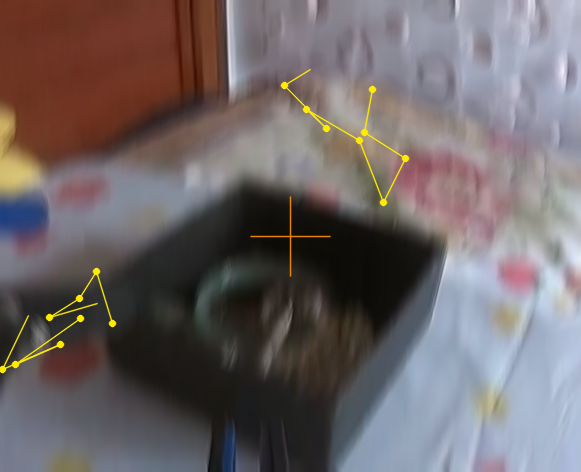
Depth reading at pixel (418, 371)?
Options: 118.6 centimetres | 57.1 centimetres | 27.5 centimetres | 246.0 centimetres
27.5 centimetres
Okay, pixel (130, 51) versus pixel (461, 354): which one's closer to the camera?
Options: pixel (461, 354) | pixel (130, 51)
pixel (461, 354)
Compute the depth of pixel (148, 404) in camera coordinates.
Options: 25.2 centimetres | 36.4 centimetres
25.2 centimetres
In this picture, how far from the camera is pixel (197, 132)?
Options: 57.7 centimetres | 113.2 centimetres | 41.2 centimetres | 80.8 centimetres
113.2 centimetres
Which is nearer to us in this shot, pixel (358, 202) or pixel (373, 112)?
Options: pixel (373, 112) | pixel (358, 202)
pixel (358, 202)
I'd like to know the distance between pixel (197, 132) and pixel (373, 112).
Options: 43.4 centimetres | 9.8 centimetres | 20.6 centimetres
43.4 centimetres
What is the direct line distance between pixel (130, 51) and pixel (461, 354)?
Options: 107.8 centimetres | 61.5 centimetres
107.8 centimetres
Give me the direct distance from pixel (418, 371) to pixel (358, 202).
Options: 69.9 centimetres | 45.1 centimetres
69.9 centimetres
